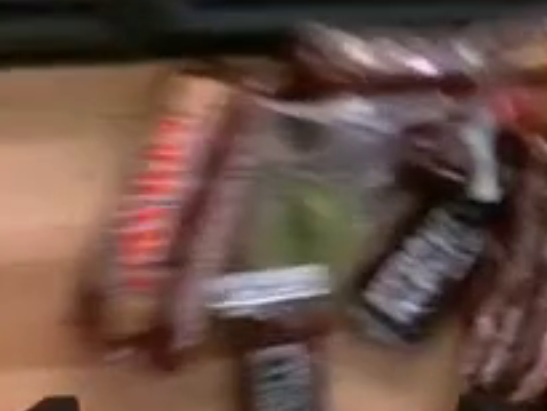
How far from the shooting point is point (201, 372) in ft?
0.849

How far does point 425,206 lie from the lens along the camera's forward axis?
268mm

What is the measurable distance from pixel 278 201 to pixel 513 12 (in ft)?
0.322

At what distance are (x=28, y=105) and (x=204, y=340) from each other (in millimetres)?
95

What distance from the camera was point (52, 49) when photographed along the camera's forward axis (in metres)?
0.275

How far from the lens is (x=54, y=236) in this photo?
0.264m

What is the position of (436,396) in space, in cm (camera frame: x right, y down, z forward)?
(4.9, 5.8, 26.5)

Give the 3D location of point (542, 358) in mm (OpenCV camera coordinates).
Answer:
(75, 44, 248)

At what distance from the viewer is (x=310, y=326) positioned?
0.830 feet

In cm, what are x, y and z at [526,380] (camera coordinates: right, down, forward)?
(7.1, 5.0, 24.7)

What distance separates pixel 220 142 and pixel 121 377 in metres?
0.076

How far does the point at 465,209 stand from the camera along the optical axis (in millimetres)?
268

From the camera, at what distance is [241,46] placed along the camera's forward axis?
27.7cm

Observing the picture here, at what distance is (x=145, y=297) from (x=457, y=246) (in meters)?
0.096

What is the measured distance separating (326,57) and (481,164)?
56 millimetres

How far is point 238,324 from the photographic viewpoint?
249 mm

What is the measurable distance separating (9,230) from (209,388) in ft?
0.258

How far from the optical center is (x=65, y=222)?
26.6cm
